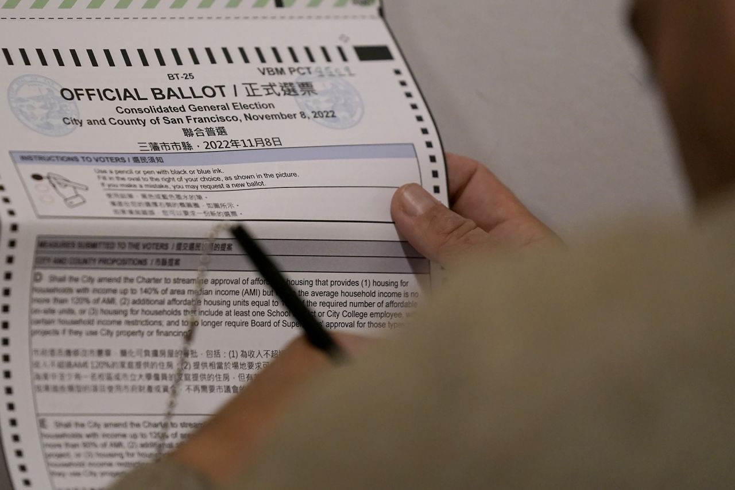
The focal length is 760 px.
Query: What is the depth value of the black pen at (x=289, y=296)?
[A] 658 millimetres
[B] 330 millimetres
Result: B
